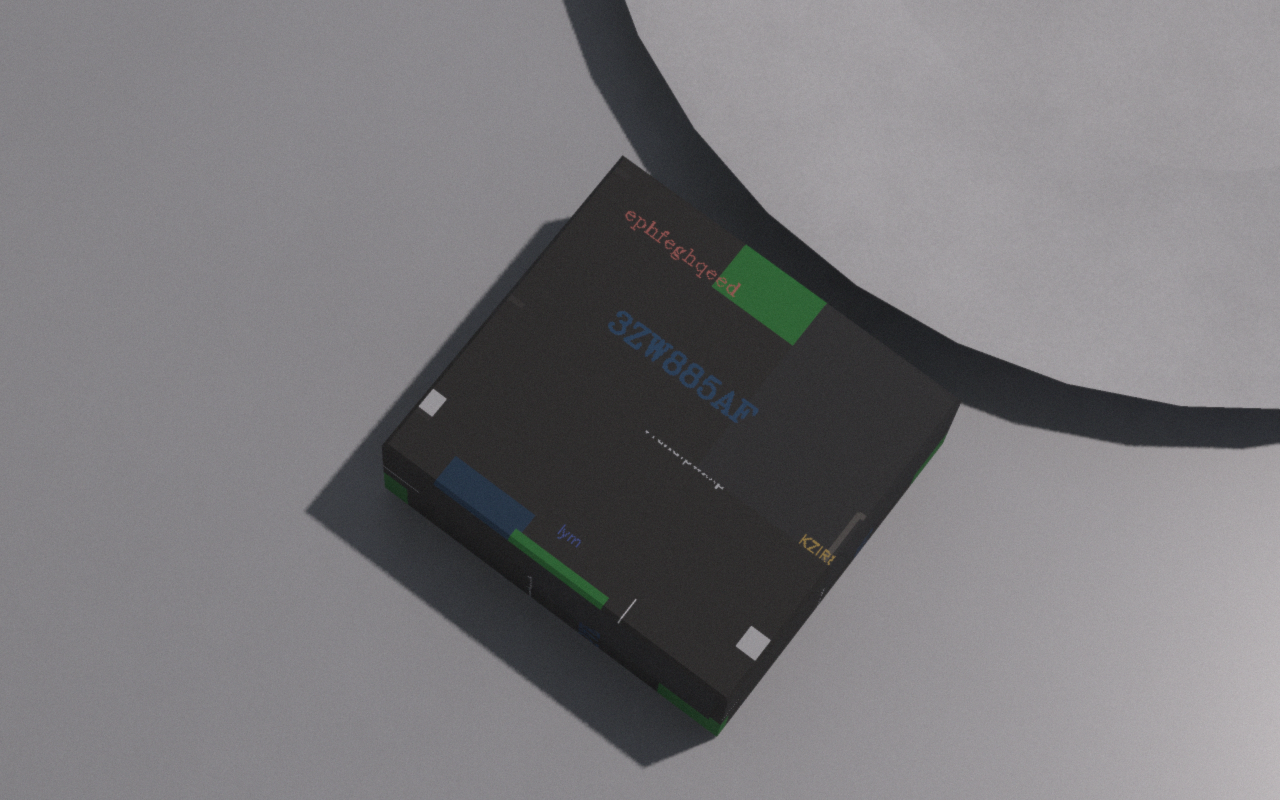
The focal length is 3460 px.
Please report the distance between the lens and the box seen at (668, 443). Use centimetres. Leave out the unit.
61.7
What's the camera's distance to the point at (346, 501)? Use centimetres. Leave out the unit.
64.0
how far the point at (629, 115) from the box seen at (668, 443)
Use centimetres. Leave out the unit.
8.0
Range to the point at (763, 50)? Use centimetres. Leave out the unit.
65.8
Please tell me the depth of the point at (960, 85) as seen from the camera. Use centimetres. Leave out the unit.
66.6
